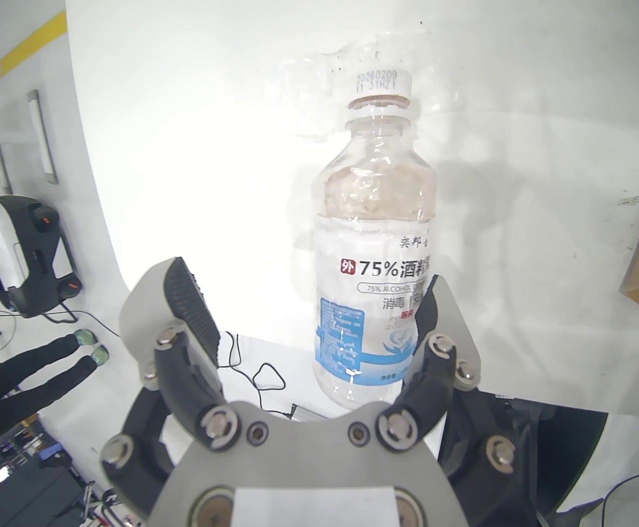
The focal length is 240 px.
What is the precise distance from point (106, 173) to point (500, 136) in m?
0.329

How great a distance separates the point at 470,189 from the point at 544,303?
0.285 feet

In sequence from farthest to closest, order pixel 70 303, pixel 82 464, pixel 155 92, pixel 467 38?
pixel 82 464 > pixel 70 303 > pixel 155 92 > pixel 467 38

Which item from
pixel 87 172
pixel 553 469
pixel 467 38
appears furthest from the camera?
pixel 87 172

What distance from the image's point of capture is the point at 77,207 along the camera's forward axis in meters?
1.201

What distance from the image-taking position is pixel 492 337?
159 mm

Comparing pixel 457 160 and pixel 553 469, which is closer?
pixel 457 160

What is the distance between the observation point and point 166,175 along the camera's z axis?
205 mm

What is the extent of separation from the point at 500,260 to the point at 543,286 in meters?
0.031

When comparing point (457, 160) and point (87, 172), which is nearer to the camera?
point (457, 160)

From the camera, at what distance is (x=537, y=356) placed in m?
0.152

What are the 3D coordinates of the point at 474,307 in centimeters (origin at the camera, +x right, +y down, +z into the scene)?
(10.9, 2.8, 15.7)

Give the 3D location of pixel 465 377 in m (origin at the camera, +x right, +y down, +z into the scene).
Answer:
(0.052, 0.038, 0.078)

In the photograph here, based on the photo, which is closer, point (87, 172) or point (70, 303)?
point (87, 172)

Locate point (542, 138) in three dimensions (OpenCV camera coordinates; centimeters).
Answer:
(12.1, -6.7, 11.5)

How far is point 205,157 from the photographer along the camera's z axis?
0.186 meters

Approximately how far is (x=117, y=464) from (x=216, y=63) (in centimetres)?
21.8

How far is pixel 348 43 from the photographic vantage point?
0.130 m

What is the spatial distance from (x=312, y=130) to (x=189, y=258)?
0.164 metres

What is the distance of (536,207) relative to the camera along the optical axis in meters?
0.127

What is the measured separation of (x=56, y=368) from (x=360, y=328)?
321.1cm

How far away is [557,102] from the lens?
0.353 feet

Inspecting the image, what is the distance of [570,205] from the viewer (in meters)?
0.121
